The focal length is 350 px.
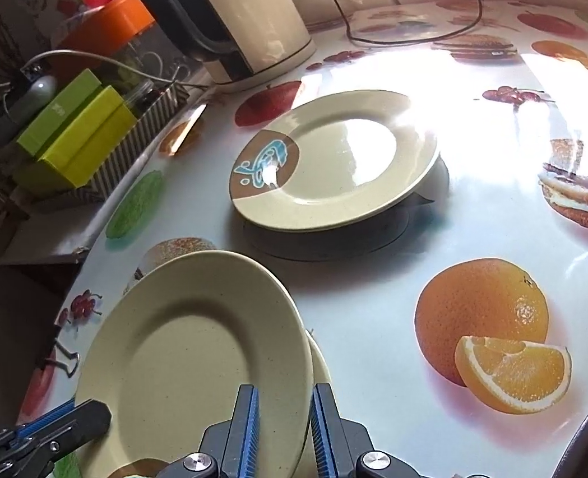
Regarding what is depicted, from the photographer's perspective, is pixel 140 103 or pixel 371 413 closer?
pixel 371 413

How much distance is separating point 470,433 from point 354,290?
0.090 meters

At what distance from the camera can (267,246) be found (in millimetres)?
217

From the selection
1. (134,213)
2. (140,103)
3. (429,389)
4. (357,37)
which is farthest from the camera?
(140,103)

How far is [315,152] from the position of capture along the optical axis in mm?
244

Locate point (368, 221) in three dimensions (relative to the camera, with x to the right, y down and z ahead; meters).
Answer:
(0.043, -0.011, 0.196)

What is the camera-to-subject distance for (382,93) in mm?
244

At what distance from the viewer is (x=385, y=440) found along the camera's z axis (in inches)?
4.76

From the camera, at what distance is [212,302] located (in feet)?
0.523

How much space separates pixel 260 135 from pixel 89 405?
0.228m

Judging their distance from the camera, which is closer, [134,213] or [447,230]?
[447,230]

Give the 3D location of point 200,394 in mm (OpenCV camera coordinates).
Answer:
(-42, 68, 138)

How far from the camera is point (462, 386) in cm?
12.2

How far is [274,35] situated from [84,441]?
1.401ft

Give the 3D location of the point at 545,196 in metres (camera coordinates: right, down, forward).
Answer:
(0.142, -0.031, 0.158)

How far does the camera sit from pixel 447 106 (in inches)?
9.27

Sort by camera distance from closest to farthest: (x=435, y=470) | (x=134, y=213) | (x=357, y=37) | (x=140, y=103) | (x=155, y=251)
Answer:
(x=435, y=470) < (x=155, y=251) < (x=134, y=213) < (x=357, y=37) < (x=140, y=103)

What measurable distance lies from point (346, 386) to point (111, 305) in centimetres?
21.3

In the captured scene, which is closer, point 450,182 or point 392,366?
point 392,366

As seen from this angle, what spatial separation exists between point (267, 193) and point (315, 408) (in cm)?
15.6

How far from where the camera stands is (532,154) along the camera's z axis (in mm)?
178

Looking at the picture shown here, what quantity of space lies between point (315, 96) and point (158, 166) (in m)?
0.190

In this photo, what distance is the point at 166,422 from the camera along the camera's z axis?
0.136 meters
